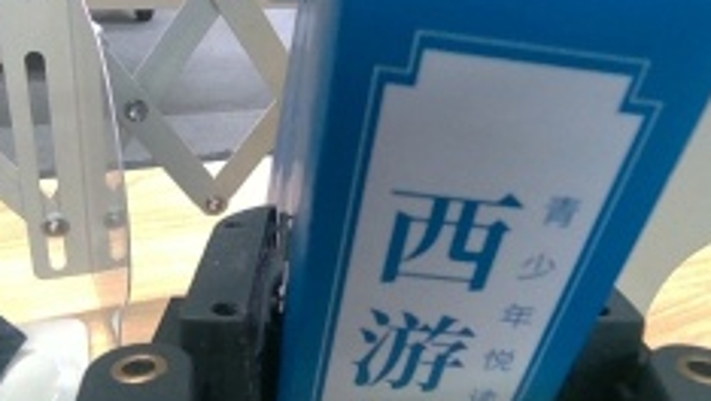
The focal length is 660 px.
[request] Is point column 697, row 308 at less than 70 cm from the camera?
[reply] yes
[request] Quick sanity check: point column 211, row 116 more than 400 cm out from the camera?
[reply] no
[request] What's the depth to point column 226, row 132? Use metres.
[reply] around 1.641 m
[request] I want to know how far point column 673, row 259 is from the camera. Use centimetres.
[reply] around 26.1 cm
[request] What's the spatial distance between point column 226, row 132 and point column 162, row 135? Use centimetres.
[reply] around 140.5 cm
